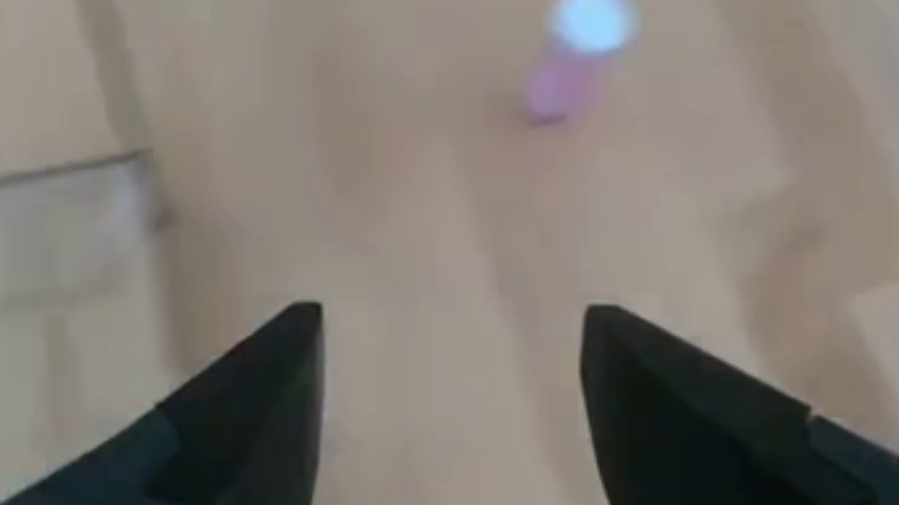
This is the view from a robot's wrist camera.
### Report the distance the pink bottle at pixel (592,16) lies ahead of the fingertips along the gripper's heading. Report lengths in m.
0.204 m

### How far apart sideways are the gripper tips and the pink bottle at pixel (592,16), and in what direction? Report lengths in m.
right: 0.068 m

